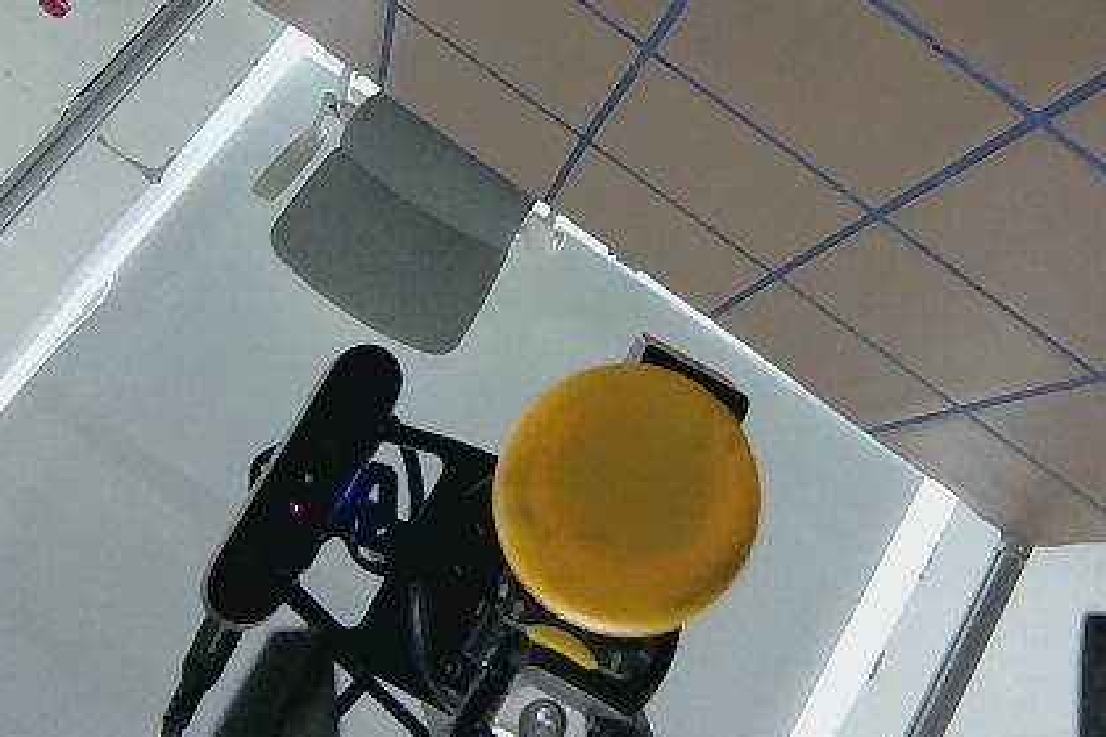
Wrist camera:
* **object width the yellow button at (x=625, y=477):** 4.1 cm.
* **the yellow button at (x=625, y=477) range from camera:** 18.4 cm.
